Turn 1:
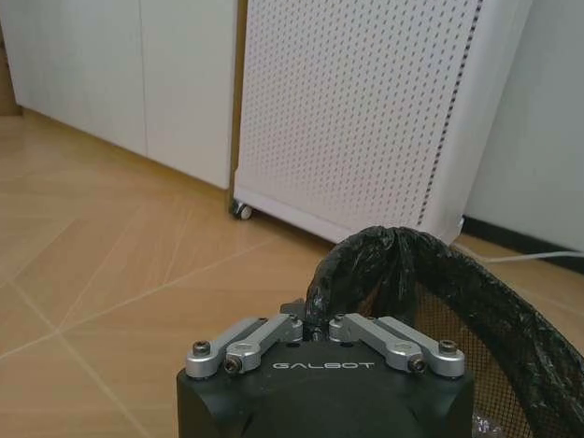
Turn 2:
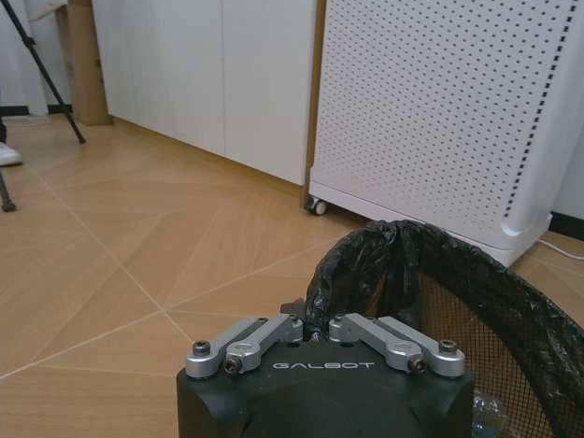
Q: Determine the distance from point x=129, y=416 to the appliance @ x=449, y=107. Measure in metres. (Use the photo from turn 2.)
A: approximately 0.744m
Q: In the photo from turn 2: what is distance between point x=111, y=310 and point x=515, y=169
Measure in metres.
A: approximately 0.765m
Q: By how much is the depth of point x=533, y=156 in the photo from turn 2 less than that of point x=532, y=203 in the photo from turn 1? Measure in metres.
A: 0.357m
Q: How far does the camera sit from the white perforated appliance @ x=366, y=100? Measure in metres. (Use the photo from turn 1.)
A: approximately 0.721m
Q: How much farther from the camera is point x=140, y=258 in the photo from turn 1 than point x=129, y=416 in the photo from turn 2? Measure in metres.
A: 0.345m
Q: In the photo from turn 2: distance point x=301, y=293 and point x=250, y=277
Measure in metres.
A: approximately 0.113m
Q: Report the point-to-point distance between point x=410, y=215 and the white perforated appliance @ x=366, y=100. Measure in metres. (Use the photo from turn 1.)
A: approximately 0.241m
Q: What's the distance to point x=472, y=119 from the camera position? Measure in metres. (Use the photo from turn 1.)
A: approximately 0.663m
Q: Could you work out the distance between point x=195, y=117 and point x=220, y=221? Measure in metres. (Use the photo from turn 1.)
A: approximately 0.306m
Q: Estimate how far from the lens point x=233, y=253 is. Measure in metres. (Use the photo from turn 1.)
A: approximately 0.862m
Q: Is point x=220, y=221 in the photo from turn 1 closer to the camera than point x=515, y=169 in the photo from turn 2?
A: no
